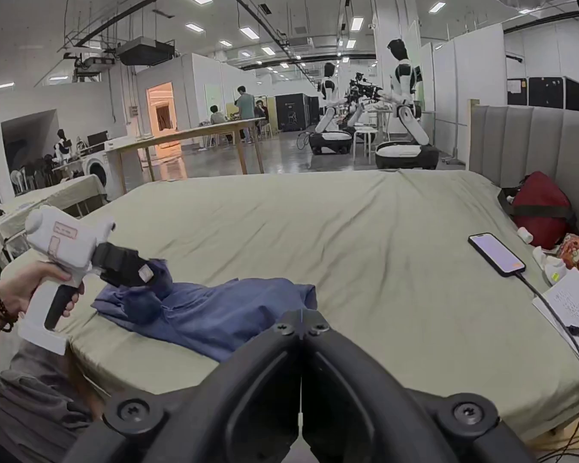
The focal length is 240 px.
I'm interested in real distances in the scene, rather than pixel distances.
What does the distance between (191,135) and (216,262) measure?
1.884 meters

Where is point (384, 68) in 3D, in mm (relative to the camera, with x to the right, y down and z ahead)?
(2211, -3803, 4545)

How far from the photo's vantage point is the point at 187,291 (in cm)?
42.2

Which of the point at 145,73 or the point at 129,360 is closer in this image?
the point at 129,360

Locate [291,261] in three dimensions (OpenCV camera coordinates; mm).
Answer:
(5, 66, 525)

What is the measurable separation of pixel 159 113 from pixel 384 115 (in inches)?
272.85

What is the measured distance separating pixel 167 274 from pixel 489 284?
0.592 meters

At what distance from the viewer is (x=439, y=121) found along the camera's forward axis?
3085mm

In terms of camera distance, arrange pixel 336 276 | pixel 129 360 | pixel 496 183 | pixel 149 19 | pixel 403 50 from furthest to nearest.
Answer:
pixel 149 19 > pixel 403 50 > pixel 496 183 > pixel 336 276 > pixel 129 360

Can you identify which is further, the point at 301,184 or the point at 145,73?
the point at 145,73

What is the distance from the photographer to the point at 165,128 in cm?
688.0

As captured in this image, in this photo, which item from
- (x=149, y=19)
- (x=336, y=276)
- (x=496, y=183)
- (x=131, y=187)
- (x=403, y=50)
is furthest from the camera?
(x=149, y=19)

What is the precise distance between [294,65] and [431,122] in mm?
5431

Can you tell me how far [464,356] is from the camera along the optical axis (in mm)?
255

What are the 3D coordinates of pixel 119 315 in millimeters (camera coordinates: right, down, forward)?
(-324, 167, 380)

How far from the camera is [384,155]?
2364mm

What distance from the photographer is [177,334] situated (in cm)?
35.1

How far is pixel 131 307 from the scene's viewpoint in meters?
0.349

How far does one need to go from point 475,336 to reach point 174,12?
955.8 cm

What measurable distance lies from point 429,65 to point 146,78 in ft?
26.102

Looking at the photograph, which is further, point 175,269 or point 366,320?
point 175,269

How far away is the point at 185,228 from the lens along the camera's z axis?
736mm

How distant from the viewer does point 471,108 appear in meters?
0.853
